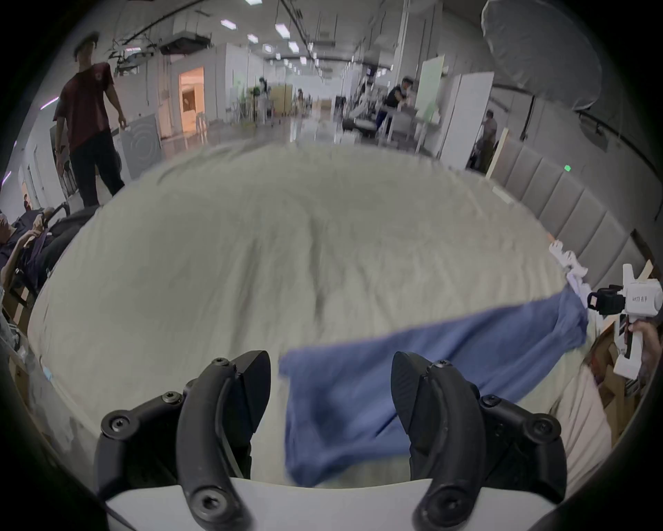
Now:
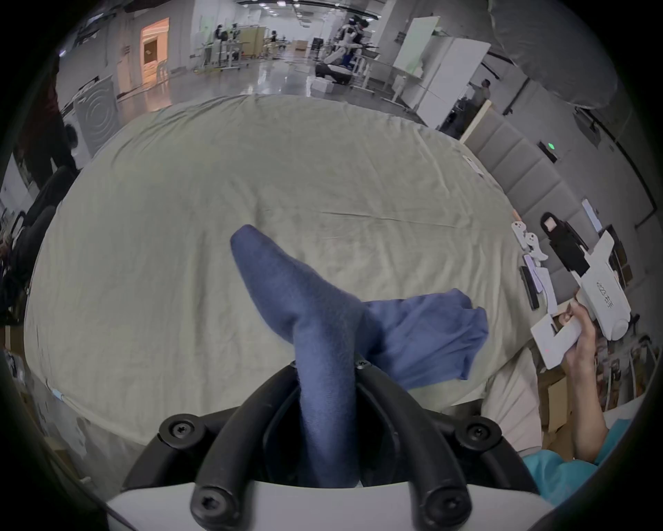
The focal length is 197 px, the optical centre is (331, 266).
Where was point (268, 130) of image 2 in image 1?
[314, 165]
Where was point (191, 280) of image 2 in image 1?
[235, 283]
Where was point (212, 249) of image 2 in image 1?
[263, 255]
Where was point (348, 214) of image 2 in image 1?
[403, 234]
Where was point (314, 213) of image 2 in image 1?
[370, 231]
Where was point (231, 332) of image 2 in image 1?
[278, 343]
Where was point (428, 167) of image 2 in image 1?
[465, 198]
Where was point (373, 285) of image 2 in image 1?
[439, 299]
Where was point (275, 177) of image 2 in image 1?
[326, 200]
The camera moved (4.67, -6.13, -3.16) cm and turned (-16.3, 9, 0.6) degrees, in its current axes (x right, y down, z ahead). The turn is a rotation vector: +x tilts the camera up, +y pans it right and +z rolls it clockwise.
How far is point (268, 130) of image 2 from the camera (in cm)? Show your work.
Same point in image 1: (314, 165)
Lens distortion: too large to triangulate
Estimated depth ≈ 46.9 cm
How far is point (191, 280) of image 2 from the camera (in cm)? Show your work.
Same point in image 1: (235, 283)
Lens distortion: too large to triangulate
Estimated depth ≈ 24.4 cm
